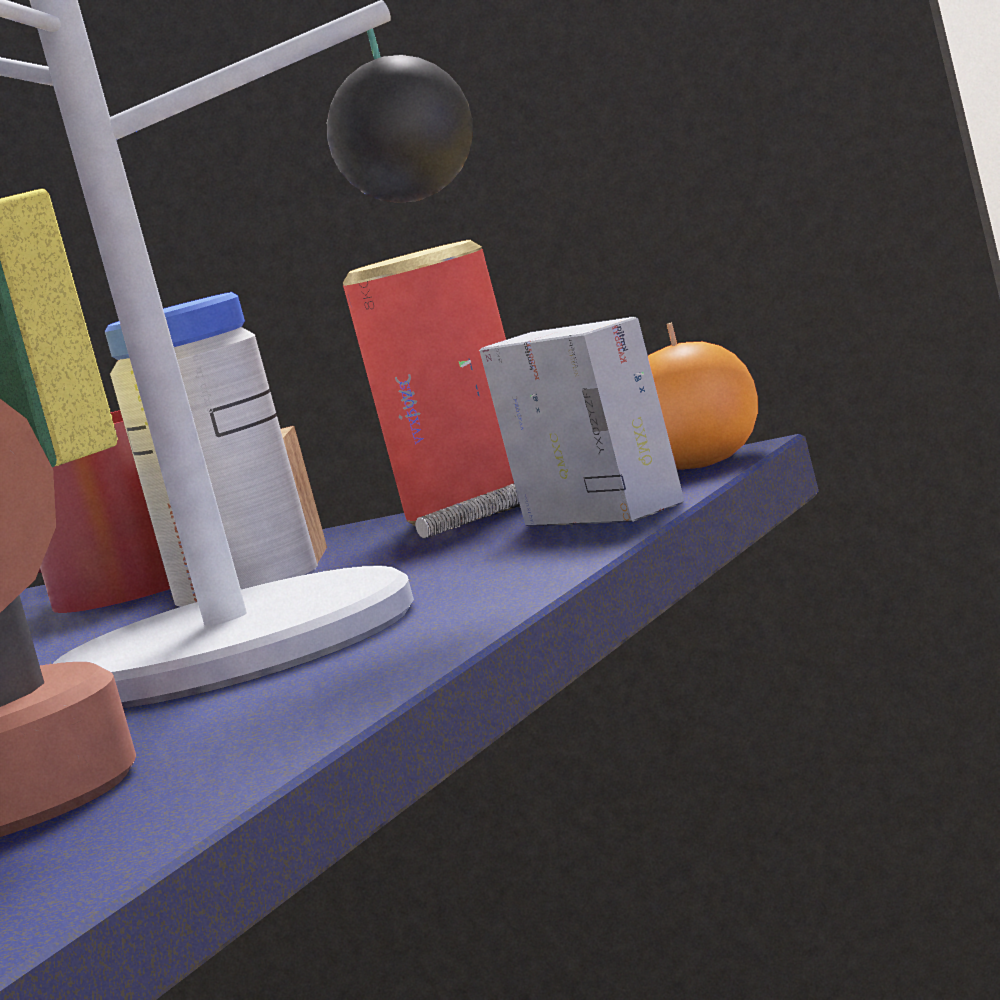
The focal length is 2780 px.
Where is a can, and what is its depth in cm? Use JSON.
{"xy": [432, 372], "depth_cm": 125.3}
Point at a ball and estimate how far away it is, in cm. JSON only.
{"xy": [399, 129], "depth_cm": 105.4}
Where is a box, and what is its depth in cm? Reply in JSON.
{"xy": [582, 424], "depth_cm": 114.5}
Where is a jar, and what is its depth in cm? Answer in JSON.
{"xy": [227, 446], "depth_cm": 117.0}
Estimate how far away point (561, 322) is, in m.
1.69
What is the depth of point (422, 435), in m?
1.26
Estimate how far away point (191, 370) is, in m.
1.16
